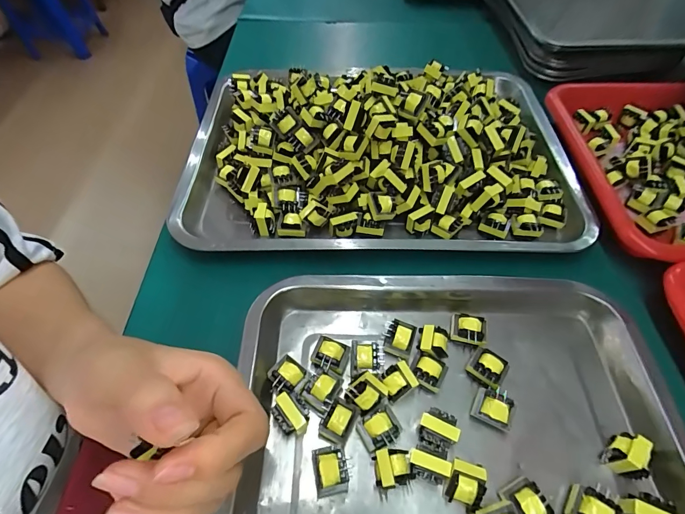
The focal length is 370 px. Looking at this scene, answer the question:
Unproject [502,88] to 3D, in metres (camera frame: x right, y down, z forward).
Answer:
(0.203, -0.213, 0.464)

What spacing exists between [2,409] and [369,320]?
0.23m

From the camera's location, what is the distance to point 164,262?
0.31 m

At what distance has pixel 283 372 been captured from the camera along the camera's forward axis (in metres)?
0.25

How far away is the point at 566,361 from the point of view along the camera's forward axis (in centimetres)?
27.0

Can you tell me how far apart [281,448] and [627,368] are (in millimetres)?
243

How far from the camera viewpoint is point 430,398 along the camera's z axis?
26.2 centimetres

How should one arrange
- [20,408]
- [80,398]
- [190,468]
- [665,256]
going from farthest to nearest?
[665,256]
[20,408]
[80,398]
[190,468]

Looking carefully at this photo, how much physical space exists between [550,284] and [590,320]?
4.0 centimetres

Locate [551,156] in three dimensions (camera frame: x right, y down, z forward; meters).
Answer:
(0.214, -0.103, 0.375)

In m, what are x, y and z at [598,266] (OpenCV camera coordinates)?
(0.223, 0.009, 0.320)

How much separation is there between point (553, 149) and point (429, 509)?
0.35m

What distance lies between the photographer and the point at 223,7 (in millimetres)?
1016

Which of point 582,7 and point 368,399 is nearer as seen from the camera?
point 368,399

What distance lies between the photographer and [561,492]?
0.23m

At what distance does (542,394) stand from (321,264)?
7.40 inches

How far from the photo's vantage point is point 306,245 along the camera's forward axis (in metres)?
0.31

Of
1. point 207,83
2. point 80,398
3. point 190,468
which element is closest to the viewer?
point 190,468

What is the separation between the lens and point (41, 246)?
320 millimetres

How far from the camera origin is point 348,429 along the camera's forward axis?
234 mm

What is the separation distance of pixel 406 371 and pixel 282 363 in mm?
85

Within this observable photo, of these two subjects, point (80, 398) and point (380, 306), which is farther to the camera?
point (380, 306)

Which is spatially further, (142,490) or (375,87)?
(375,87)
